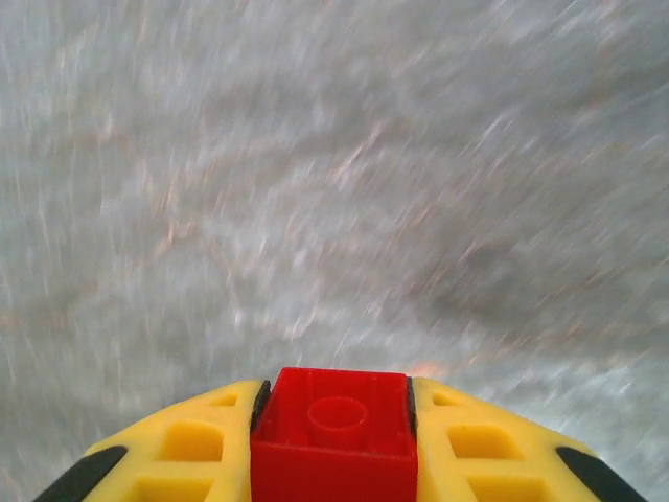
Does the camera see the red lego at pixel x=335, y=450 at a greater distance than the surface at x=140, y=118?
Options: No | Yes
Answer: No
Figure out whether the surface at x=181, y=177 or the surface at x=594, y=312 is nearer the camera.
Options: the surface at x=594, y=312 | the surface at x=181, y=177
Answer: the surface at x=594, y=312
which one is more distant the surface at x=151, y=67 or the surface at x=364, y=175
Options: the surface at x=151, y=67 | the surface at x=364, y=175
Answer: the surface at x=151, y=67
